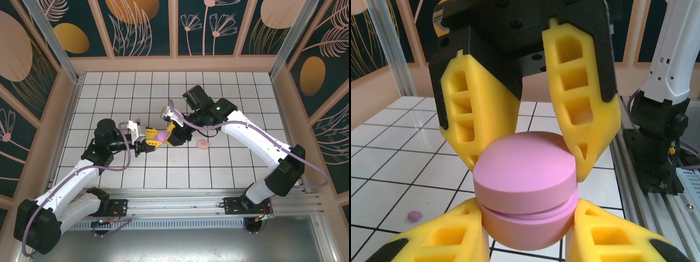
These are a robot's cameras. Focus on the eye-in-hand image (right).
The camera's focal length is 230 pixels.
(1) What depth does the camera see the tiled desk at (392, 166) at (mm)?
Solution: ~497mm
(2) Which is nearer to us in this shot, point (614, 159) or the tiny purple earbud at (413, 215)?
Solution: The tiny purple earbud at (413, 215)
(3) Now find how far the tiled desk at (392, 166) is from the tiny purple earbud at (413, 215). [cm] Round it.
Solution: ~18cm
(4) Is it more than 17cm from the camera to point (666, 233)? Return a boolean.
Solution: True
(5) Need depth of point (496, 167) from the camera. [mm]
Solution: ~84mm
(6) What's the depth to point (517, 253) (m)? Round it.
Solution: ~0.32m
